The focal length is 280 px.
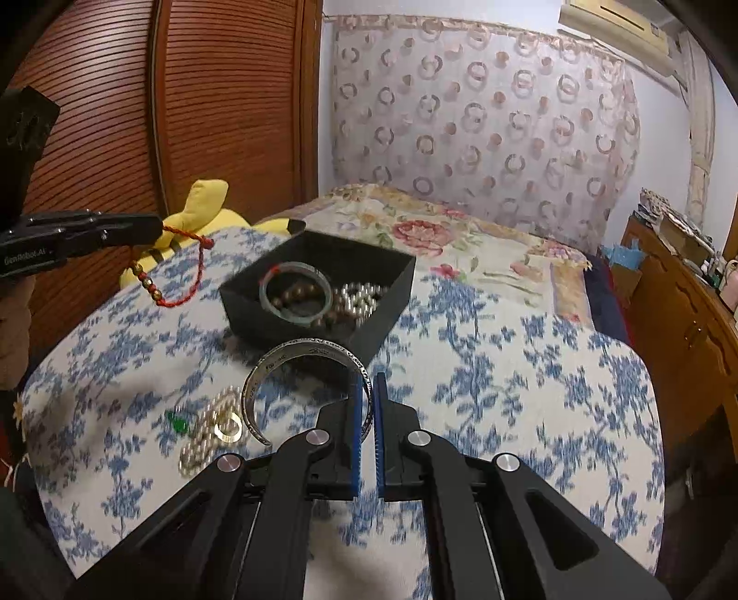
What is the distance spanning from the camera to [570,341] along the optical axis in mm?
251

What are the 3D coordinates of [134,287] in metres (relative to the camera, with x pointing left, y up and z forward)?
(0.340, 0.035, 0.312)

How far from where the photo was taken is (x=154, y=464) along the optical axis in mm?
143

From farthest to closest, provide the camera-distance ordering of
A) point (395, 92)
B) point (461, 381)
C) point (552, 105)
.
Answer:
point (395, 92)
point (552, 105)
point (461, 381)

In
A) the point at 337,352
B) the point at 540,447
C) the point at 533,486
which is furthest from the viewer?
the point at 540,447

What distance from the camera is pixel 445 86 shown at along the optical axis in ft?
4.73

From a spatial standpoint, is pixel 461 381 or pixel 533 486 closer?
pixel 533 486

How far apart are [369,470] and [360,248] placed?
20.2cm

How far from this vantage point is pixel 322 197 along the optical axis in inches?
52.59

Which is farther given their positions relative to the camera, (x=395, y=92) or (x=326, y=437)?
(x=395, y=92)

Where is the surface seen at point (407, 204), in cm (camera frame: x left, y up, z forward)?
(-19.6, 53.3, 133.9)

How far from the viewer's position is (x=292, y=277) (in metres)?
0.30

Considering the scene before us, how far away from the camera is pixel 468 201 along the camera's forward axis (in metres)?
1.88

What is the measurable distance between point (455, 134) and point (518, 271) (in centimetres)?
128.8

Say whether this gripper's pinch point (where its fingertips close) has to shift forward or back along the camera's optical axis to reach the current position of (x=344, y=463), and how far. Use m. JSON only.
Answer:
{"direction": "back", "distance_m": 0.056}

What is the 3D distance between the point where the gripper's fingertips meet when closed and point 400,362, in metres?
0.11

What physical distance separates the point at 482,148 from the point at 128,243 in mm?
2061

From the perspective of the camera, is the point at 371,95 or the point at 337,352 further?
the point at 371,95

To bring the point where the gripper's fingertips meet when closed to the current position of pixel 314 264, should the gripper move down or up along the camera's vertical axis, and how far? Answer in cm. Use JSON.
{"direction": "up", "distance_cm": 8.9}

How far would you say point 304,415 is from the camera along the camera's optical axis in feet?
0.63

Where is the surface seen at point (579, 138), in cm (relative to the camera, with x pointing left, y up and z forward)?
(-140.1, 114.4, 121.5)

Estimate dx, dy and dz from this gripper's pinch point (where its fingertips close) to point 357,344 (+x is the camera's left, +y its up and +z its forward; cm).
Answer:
(0.8, 1.5, 5.7)

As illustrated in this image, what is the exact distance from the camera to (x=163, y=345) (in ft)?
0.77

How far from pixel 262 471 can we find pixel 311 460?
1.6 centimetres

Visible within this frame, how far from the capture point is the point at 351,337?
0.17 m

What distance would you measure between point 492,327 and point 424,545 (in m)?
0.21

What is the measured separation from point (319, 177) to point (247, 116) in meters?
1.33
